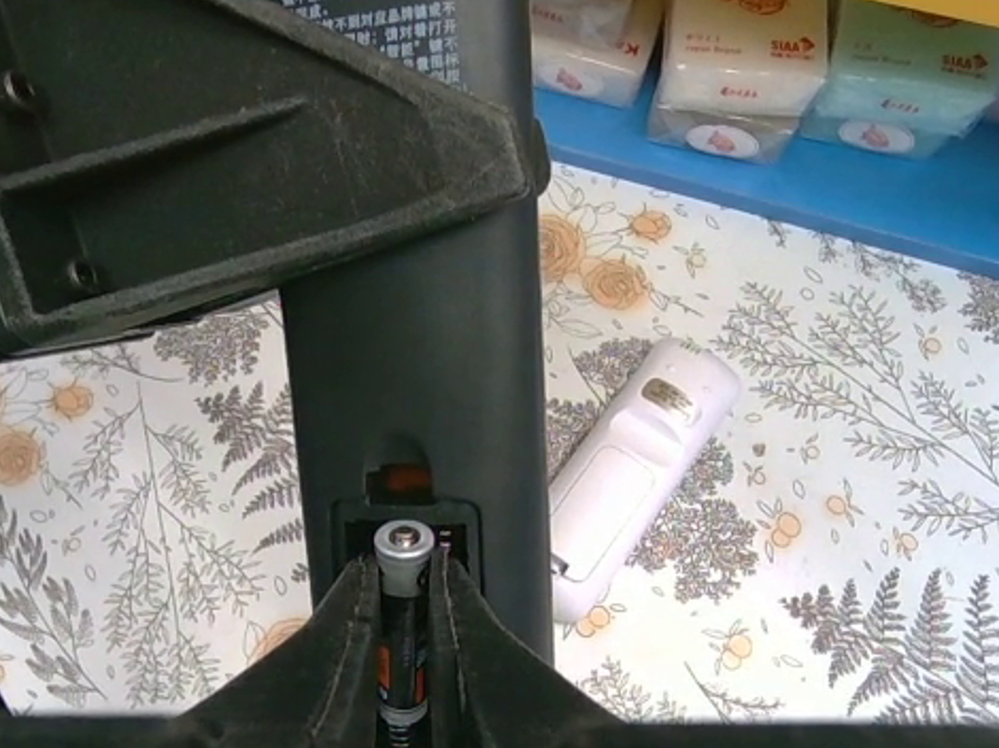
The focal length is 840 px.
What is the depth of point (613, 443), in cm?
36.9
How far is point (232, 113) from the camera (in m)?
0.13
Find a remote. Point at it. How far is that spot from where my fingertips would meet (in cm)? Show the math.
Where the fingertips would meet: at (405, 578), depth ≈ 14.9 cm
Remote: at (636, 455), depth ≈ 36.5 cm
Forward = object depth - fingertip depth = 36.5 - 14.9 = 21.6 cm
Right of the fingertips ≈ 9.9 cm
Down from the fingertips ≈ -2.6 cm
Total distance = √(forward² + right² + down²) = √(21.6² + 9.9² + (-2.6)²) = 23.9 cm
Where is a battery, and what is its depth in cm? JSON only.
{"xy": [404, 545], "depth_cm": 14.1}
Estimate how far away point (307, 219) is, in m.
0.13
